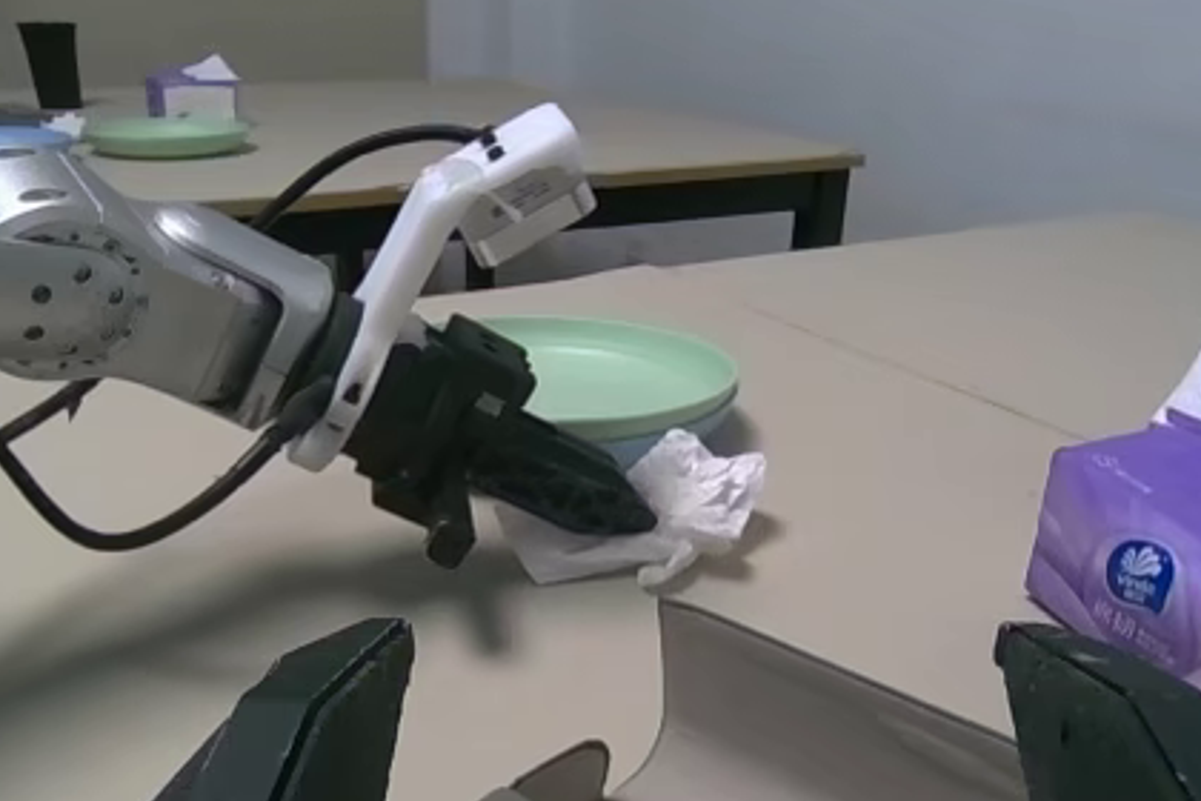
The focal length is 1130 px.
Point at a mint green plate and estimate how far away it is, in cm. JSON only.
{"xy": [161, 138], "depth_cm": 135.4}
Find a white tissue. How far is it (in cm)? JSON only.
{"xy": [702, 493], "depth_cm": 42.0}
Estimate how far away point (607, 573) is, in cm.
41.9
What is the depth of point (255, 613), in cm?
38.2
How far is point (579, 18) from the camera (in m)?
2.600
